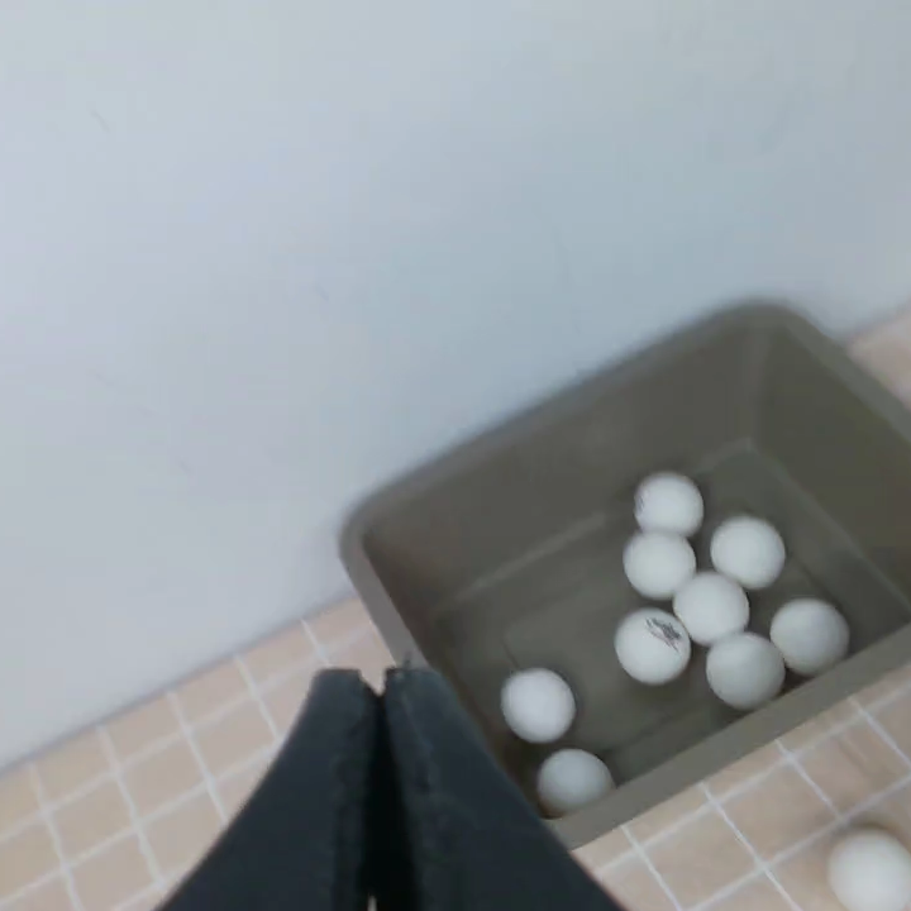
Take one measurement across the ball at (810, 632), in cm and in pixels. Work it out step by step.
True size ≈ 3.7 cm
Edge pixels: (780, 652), (840, 614)
Apparent size = √((840 − 780)² + (652 − 614)²) = 71 px
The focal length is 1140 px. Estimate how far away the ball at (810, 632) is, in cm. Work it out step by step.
Depth = focal length × true size ÷ apparent size = 1140 × 3.7 ÷ 71 = 59.4 cm
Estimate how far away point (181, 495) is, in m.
0.619
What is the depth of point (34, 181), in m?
0.441
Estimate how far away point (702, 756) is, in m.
0.532
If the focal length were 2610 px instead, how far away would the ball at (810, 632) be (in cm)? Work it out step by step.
Depth = focal length × true size ÷ apparent size = 2610 × 3.7 ÷ 71 = 136.0 cm
